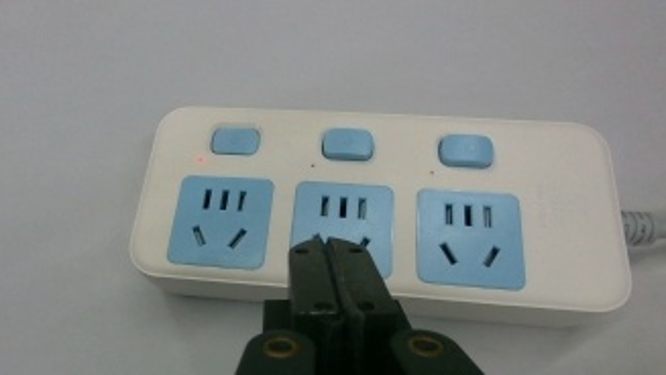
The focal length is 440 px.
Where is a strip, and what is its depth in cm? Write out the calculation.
Location: (559, 204)
Endpoints: (139, 203), (621, 225)
Apparent size = sqrt((621 - 139)**2 + (225 - 203)**2) = 483 px
True size ~ 16.5 cm
Distance from the camera = focal length * true size / apparent size = 440 * 16.5 / 483 = 15.0 cm
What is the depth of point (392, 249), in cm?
14.7
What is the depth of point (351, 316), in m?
0.080
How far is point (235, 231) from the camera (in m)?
0.154
